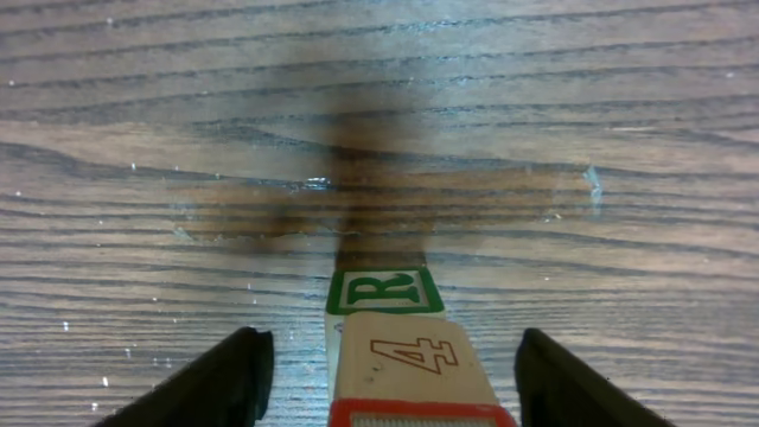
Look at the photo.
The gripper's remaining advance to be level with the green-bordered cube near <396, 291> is 1.5 cm.
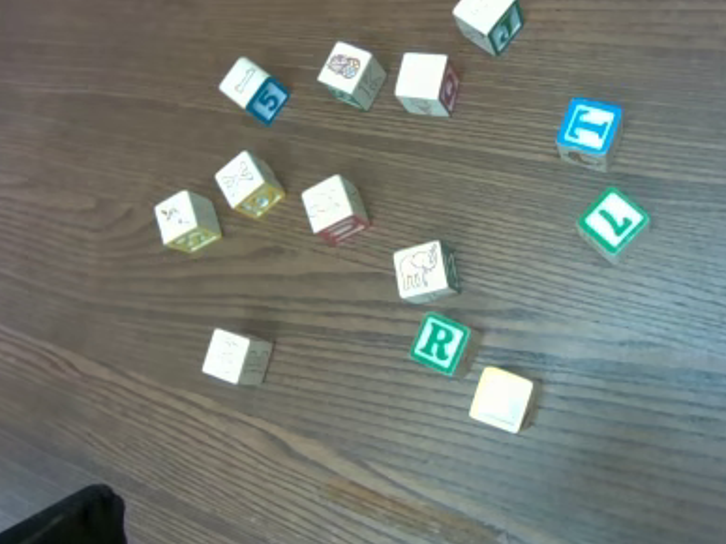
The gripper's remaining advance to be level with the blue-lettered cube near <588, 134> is 28.4 cm.
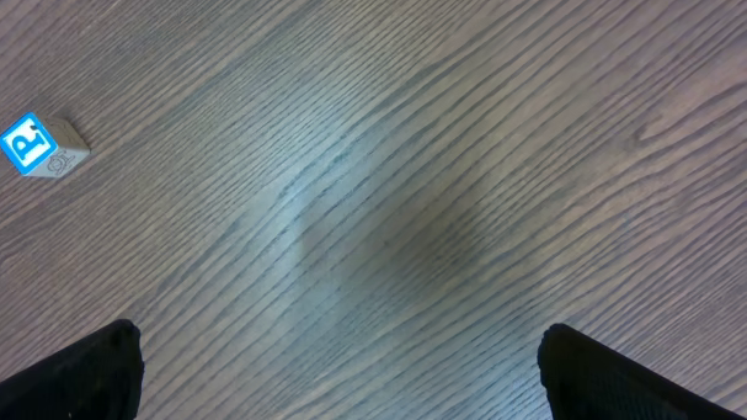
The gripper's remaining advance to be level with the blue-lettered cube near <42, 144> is 16.6 cm.
